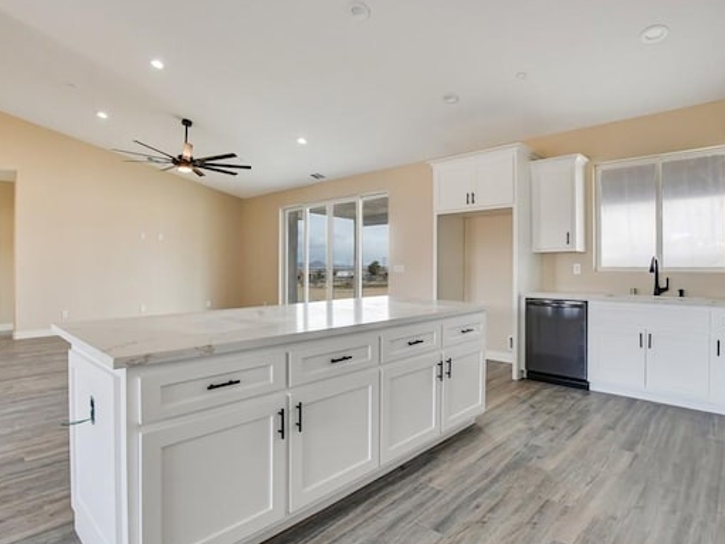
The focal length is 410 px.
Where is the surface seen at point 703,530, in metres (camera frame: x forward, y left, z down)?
(1.82, -1.58, 1.19)

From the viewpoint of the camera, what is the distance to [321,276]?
7.51 meters

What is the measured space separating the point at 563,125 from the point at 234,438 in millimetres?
4523

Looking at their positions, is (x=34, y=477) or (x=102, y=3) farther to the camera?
(x=102, y=3)

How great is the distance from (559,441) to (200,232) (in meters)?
7.87

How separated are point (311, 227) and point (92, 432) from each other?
6.38 metres

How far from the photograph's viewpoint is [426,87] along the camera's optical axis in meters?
3.91

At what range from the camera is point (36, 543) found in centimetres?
181

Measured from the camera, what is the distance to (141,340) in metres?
1.55

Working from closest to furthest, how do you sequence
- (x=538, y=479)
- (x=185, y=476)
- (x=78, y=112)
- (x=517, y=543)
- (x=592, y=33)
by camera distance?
(x=185, y=476)
(x=517, y=543)
(x=538, y=479)
(x=592, y=33)
(x=78, y=112)

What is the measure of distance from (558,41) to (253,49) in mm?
2558

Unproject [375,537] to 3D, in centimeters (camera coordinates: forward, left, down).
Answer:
(180, -6, 118)

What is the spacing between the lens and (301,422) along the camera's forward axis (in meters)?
1.77

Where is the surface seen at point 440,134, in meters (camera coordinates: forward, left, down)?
(4.91, -0.95, -1.67)

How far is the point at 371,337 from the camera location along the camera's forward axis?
2110 millimetres

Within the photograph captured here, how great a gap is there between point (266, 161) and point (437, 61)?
12.7 feet

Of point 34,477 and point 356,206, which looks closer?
point 34,477

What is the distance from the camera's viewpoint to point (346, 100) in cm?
437

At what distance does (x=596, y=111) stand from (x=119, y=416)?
465cm

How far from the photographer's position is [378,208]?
6553mm

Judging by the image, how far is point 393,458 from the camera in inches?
88.0

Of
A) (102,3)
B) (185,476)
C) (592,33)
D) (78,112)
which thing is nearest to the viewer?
(185,476)

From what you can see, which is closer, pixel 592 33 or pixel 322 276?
pixel 592 33
